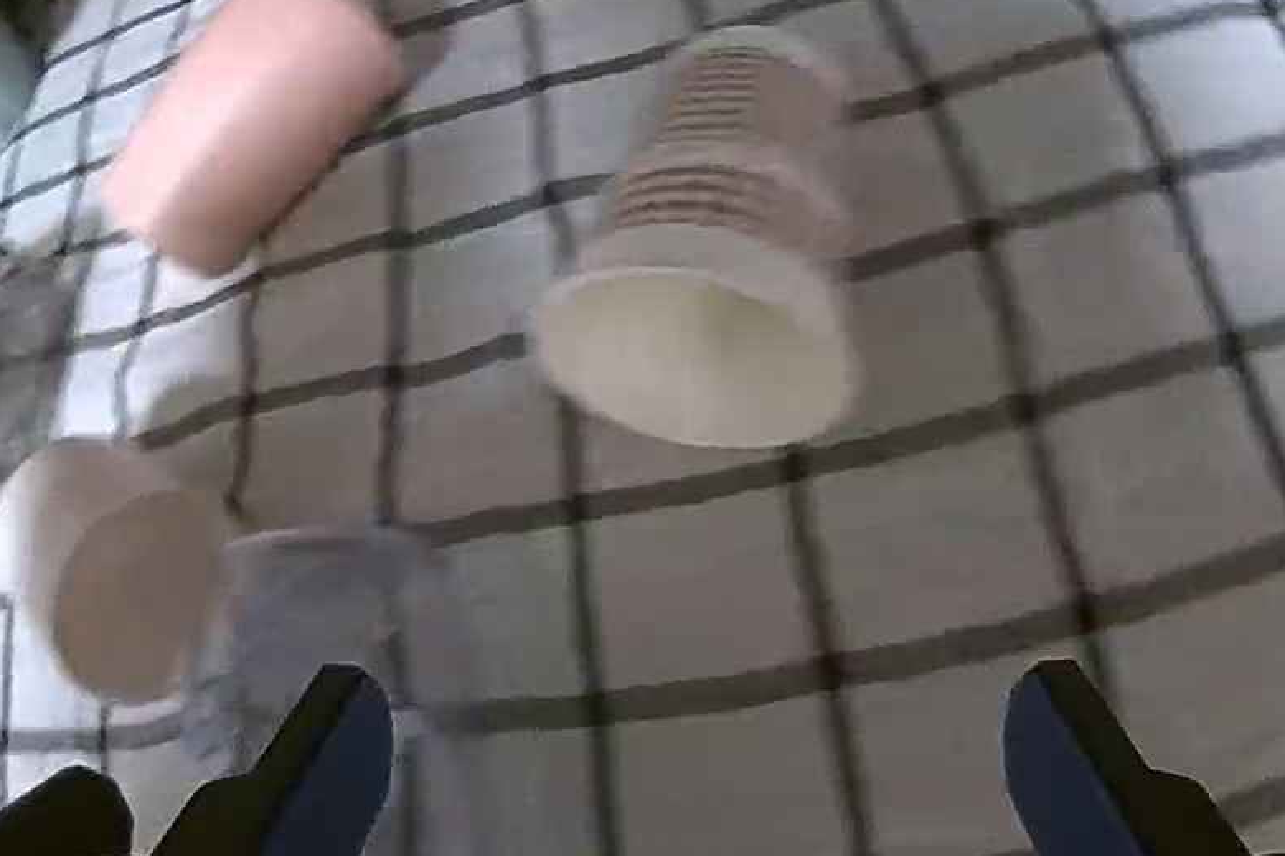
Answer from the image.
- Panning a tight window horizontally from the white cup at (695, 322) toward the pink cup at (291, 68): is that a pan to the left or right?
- Left.
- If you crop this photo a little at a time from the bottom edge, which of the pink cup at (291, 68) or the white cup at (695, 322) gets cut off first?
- The white cup.
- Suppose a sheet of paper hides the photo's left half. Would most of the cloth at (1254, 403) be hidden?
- No.
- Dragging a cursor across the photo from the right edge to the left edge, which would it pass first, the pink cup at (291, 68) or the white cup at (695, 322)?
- The white cup.
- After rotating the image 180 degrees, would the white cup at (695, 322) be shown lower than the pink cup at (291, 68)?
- No.
